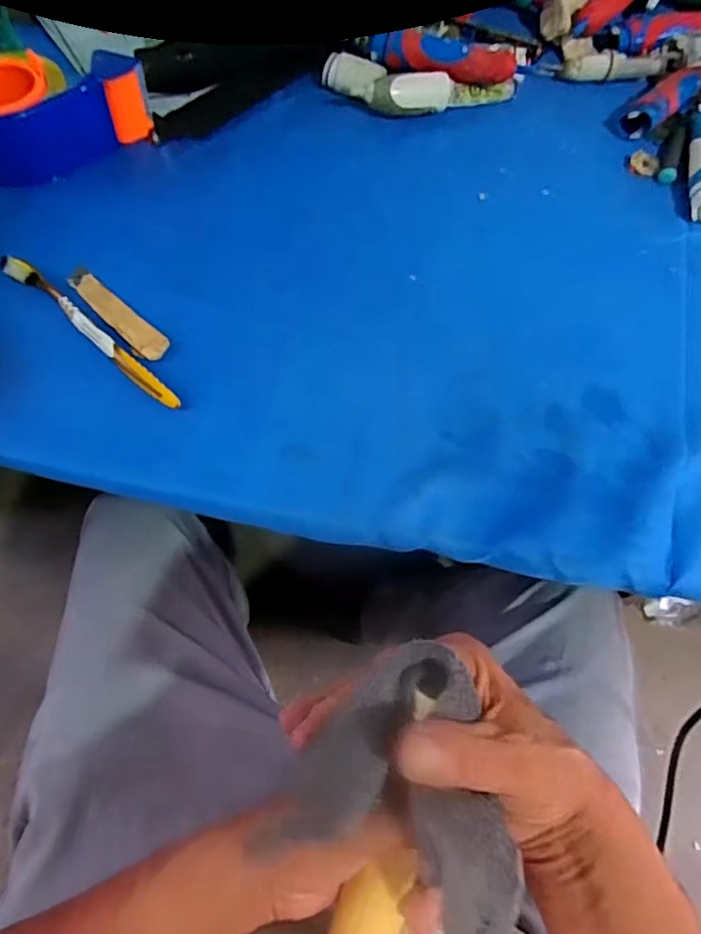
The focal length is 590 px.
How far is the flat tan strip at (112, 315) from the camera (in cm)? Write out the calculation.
Opposite edges: (70, 276), (163, 356)
Actual size ≈ 9.4 cm
Size in pixels = √((163 - 70)² + (356 - 276)²) = 123 px
Depth = focal length · actual size / size in pixels = 590 · 9.4 / 123 = 45.1 cm
